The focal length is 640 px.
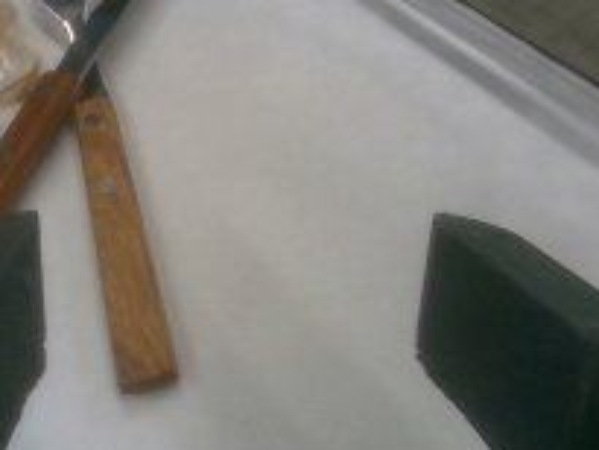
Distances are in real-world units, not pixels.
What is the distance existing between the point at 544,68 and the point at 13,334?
7.77 inches

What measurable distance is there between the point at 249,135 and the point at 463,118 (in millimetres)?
68

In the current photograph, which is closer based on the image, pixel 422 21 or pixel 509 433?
pixel 509 433

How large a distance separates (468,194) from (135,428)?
0.117 metres

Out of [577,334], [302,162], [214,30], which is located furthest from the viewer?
[214,30]

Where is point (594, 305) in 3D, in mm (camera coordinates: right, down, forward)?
(32, 9, 79)

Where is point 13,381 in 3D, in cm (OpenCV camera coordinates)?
(-3.8, 2.1, 8.0)

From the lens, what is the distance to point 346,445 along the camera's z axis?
0.164 metres

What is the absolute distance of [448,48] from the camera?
22.9 cm

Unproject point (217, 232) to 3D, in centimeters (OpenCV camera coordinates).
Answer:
(-2.5, 0.2, 19.1)

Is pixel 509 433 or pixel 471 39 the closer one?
pixel 509 433

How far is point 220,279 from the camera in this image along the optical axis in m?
0.184

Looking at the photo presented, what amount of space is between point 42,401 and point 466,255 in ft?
0.403

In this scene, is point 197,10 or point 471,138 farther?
point 197,10

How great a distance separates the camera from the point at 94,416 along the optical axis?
0.162m

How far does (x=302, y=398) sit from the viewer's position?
16.9 cm

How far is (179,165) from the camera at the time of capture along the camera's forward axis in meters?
0.202

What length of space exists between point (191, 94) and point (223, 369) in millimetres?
97

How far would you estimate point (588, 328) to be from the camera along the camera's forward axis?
0.243 feet

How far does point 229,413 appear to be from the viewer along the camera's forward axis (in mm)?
166

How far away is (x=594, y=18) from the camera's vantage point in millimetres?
203

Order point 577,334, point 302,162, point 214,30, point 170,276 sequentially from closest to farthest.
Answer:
point 577,334, point 170,276, point 302,162, point 214,30

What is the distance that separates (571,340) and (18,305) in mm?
68
